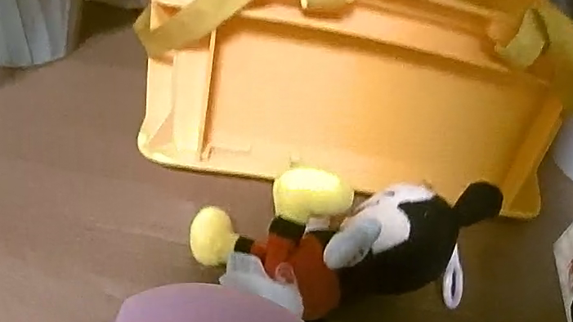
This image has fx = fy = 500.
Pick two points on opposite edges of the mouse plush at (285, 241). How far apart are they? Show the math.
Actual size ~ 13.5 cm
Endpoints: (189, 233), (451, 256)
Size in pixels = sqrt((451 - 189)**2 + (256 - 233)**2) = 263 px
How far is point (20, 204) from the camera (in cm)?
28.7
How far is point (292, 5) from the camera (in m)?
0.24
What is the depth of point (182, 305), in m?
0.10
